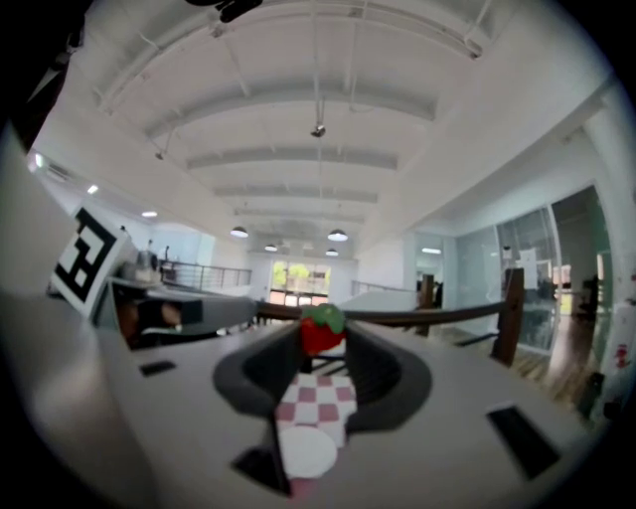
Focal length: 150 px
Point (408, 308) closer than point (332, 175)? Yes
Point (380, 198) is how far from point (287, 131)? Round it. About 3.1 m
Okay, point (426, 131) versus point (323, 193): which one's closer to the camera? Point (426, 131)
